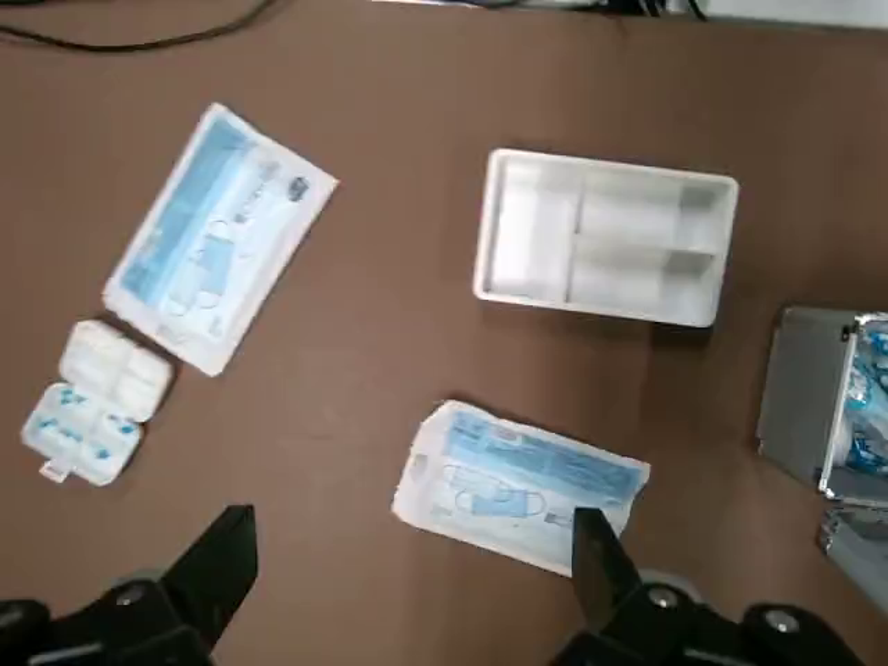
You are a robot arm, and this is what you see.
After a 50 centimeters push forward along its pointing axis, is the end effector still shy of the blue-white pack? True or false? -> False.
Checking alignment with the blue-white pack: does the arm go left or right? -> Right.
